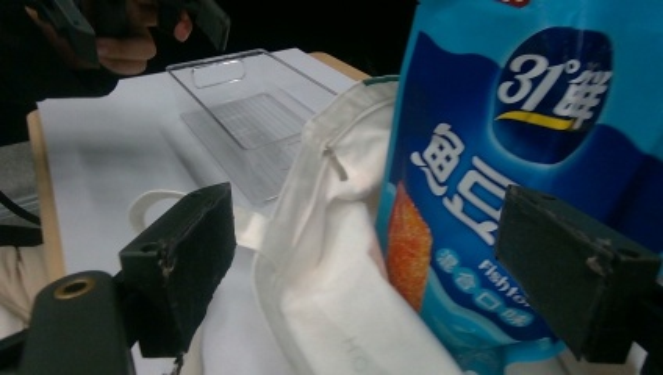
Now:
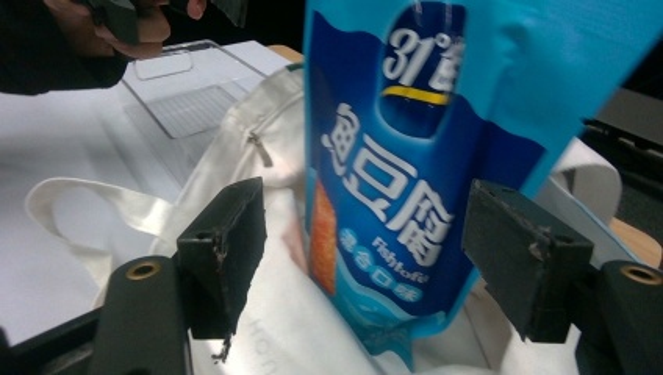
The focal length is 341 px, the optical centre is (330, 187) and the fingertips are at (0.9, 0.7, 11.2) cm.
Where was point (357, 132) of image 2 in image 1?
[460, 153]
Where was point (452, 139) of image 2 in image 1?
[590, 169]
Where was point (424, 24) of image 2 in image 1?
[555, 50]
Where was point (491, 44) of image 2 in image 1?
[652, 73]
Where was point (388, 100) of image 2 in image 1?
[506, 125]
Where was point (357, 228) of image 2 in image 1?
[459, 250]
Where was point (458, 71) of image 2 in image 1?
[602, 99]
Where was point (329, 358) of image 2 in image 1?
out of view
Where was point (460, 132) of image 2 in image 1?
[604, 162]
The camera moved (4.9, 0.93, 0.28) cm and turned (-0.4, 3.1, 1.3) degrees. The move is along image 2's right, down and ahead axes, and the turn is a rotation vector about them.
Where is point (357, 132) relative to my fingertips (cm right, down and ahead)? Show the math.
In image 1: (460, 153)
Lens distortion: small
With the camera's turn undone = (460, 153) rotated by (0.4, -3.1, -1.3) degrees = (439, 149)
Parallax in x = 439 − 357 = 82 px
Pixels from centre = 439 − 330 = 109 px
Depth = (focal length × move right − pixels from centre × move ahead) ÷ parallax = (341 × 4.9 − 109 × 0.28) ÷ 82 = (1670.9 − 30.52) ÷ 82 = 1640.38 ÷ 82 = 20.0 cm
Right of the camera = (x − centre x) × depth ÷ focal length = (357 − 330) × 20.0 ÷ 341 = 1.6 cm
Down from the camera = (y − centre y) × depth ÷ focal length = (132 − 187) × 20.0 ÷ 341 = -3.2 cm
Offset = (right, down, depth) − fingertips = (1.6, -3.2, 20.0) − (0.9, 0.7, 11.2) = (0.7, -3.9, 8.8) cm
Between the fingers? no
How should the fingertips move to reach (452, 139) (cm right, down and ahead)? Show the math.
In image 1: (590, 169)
Lens distortion: small
With the camera's turn undone = (590, 169) rotated by (0.4, -3.1, -1.3) degrees = (562, 162)
Parallax in x = 562 − 452 = 110 px
Pixels from centre = 562 − 330 = 232 px
Depth = (focal length × move right − pixels from centre × move ahead) ÷ parallax = (341 × 4.9 − 232 × 0.28) ÷ 110 = (1670.9 − 64.96) ÷ 110 = 1605.94 ÷ 110 = 14.6 cm
Right of the camera = (x − centre x) × depth ÷ focal length = (452 − 330) × 14.6 ÷ 341 = 5.2 cm
Down from the camera = (y − centre y) × depth ÷ focal length = (139 − 187) × 14.6 ÷ 341 = -2.1 cm
Offset = (right, down, depth) − fingertips = (5.2, -2.1, 14.6) − (0.9, 0.7, 11.2) = (4.3, -2.8, 3.4) cm
Between the fingers? no
